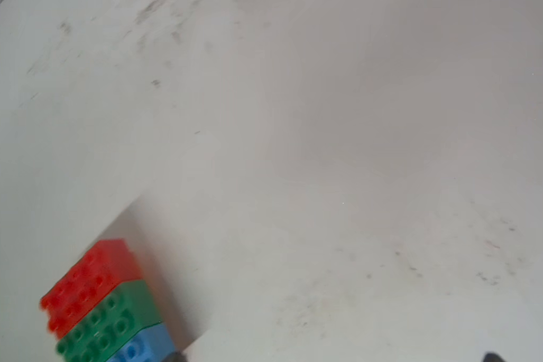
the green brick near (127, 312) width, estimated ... 3 cm
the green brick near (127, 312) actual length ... 7 cm
